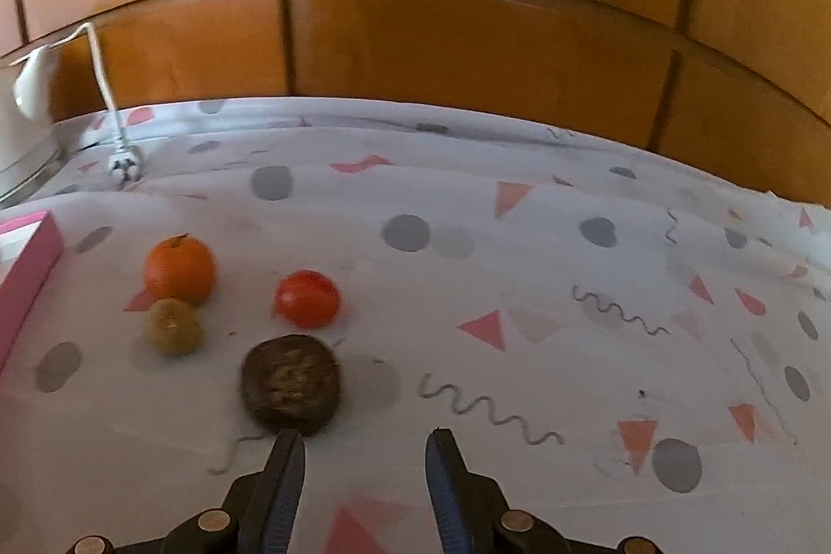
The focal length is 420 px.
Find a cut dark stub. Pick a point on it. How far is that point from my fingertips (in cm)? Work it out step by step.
Where the fingertips would meet: pixel (366, 443), depth ~ 12.9 cm
Cut dark stub: pixel (291, 386), depth ~ 15.3 cm
Ahead = object depth - fingertip depth = 15.3 - 12.9 = 2.4 cm
Right of the fingertips ~ -2.8 cm
Down from the fingertips ~ -1.5 cm
Distance = sqrt(ahead**2 + right**2 + down**2) = sqrt(2.4**2 + (-2.8)**2 + (-1.5)**2) = 4.0 cm
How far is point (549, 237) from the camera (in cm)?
25.4
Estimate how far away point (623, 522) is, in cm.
13.2
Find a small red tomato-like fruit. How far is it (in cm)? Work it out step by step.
Pixel: (306, 296)
Edges: (278, 284), (337, 314)
Size in the image = sqrt((337 - 278)**2 + (314 - 284)**2) = 66 px
Physical size ~ 3.1 cm
Depth = focal length * physical size / size in the image = 420 * 3.1 / 66 = 19.7 cm
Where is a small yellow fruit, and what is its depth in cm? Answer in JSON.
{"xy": [173, 320], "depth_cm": 17.5}
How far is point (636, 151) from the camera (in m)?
0.333
